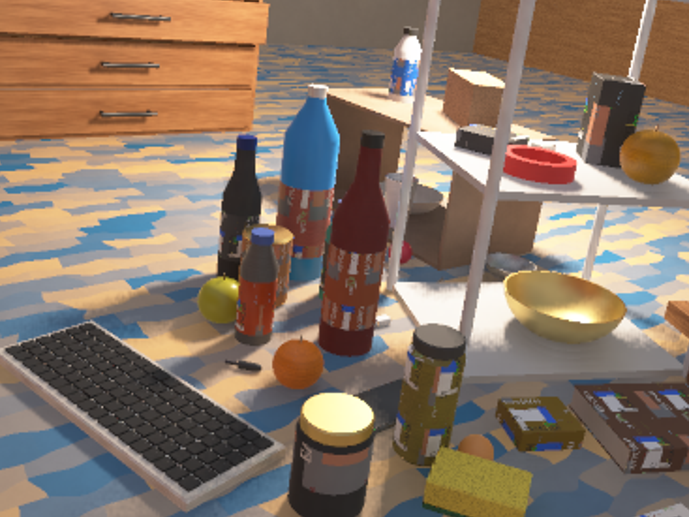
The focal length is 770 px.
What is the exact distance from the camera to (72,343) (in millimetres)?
969

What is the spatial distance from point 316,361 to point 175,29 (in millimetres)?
1209

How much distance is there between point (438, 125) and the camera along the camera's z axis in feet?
4.620

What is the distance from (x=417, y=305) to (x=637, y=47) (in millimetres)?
548

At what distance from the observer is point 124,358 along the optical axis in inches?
37.57

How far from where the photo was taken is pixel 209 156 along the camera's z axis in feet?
6.154

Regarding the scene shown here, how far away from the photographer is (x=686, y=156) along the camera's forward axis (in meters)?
2.634

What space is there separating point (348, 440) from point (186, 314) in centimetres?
46.5

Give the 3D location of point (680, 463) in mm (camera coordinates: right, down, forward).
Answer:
(389, 237, 884)

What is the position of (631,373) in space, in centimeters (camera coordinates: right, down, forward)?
(40.8, 16.3, 108.1)

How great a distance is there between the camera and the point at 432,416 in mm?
815

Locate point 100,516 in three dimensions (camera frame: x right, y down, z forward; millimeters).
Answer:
(-221, 233, 728)

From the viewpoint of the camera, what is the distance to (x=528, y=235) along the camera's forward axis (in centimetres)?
149.7

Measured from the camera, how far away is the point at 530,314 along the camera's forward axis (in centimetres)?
109.5

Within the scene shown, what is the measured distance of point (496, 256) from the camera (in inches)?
55.86
